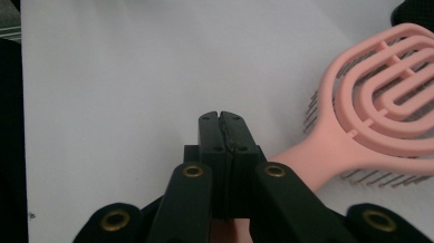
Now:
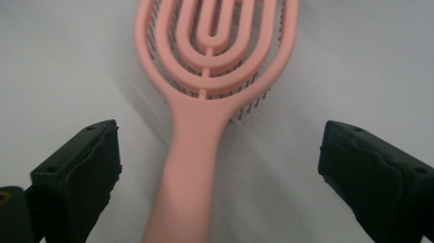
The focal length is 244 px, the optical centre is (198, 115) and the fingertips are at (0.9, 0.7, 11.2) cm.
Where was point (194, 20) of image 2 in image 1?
[344, 70]
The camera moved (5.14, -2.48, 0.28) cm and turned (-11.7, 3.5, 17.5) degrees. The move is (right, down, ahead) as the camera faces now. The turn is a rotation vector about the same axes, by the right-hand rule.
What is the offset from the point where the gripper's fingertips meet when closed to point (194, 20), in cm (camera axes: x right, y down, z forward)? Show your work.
Match in image 1: (344, 70)
Lens distortion: small
Corrected for the turn = (344, 70) rotated by (11.7, -3.5, -17.5) degrees = (307, -24)
Shift in x = 307 - 194 = 113 px
Pixels from centre = 307 - 198 = 109 px
Depth = (focal length * move right - pixels from centre * move ahead) / shift = (244 * 5.14 - 109 * 0.28) / 113 = (1254.16 - 30.52) / 113 = 1223.64 / 113 = 10.8 cm
Right of the camera = (x - centre x) * depth / focal length = (194 - 198) * 10.8 / 244 = -0.2 cm
Down from the camera = (y - centre y) * depth / focal length = (20 - 115) * 10.8 / 244 = -4.2 cm
From the fingertips = (right, down, depth) - fingertips = (-0.2, -4.2, 10.8) - (0.9, 0.7, 11.2) = (-1.1, -4.9, -0.4) cm
Is that point where the fingertips would close? no
